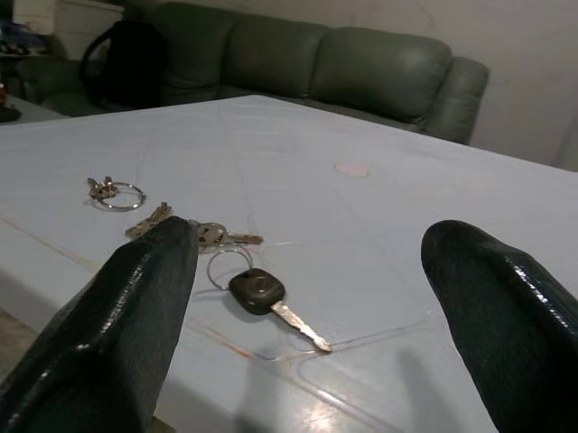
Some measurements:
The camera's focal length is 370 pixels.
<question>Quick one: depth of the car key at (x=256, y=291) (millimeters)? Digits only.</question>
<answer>242</answer>
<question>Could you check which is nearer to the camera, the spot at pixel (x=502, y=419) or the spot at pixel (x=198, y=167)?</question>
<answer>spot at pixel (x=502, y=419)</answer>
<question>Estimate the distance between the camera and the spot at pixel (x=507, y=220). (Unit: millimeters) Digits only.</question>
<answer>449</answer>
